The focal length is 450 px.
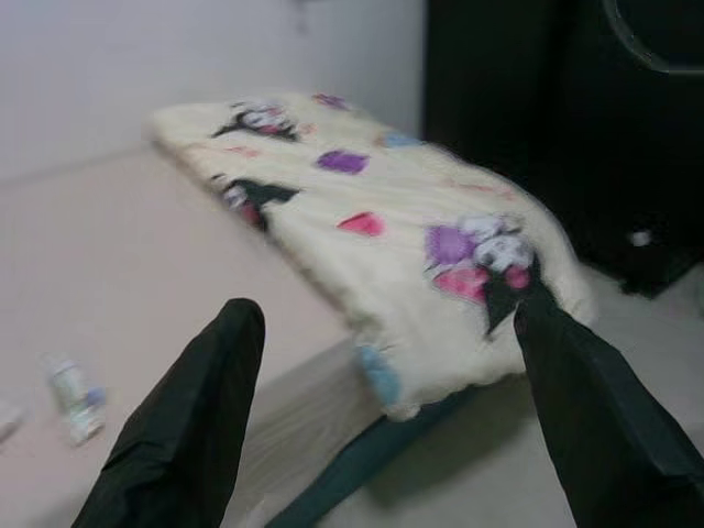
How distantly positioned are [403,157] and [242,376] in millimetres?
950

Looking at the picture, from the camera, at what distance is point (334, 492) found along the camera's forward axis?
823mm

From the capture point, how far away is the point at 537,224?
83.9 centimetres

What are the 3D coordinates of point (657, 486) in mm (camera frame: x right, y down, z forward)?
(41, 30, 61)

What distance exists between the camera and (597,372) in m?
0.074

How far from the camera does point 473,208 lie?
0.833 meters

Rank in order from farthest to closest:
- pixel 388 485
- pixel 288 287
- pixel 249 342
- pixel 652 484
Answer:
pixel 388 485, pixel 288 287, pixel 249 342, pixel 652 484

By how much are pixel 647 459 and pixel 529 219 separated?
0.836 metres

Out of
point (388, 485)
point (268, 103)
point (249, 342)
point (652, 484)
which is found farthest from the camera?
point (268, 103)

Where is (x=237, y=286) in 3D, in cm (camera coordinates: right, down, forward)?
(-19.5, 3.6, 74.0)

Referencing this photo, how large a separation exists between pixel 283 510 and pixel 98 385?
0.350 m

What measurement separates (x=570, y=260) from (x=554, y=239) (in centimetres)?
4.7

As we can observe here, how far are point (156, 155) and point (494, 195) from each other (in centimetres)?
83.0

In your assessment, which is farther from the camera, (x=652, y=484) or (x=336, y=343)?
(x=336, y=343)

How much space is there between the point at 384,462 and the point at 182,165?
0.813 metres

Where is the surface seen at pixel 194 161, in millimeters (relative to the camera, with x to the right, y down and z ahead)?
(-360, -233, 1002)

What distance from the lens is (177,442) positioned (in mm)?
63

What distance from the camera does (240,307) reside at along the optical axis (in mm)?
99

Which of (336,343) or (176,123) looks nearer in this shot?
(336,343)

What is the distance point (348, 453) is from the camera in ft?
2.528

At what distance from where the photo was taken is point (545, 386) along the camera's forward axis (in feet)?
0.300

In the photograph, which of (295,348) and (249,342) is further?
(295,348)

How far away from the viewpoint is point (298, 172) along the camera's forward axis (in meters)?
0.945
